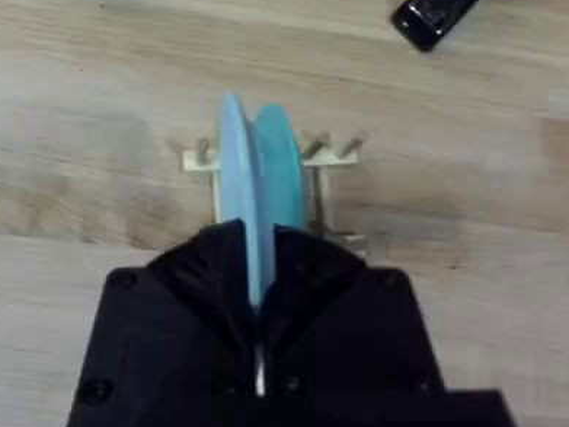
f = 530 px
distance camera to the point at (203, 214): 15.1 in
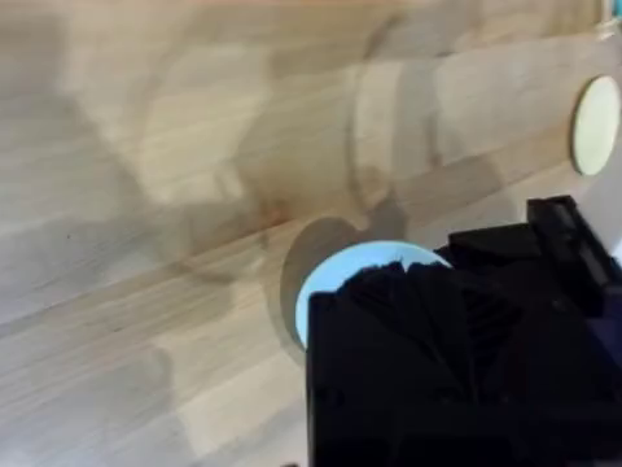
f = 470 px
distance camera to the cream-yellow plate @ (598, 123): 22.8 in
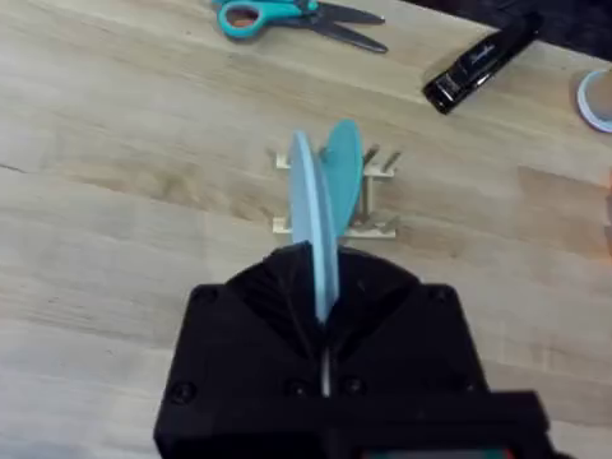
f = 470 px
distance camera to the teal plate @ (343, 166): 16.3 in
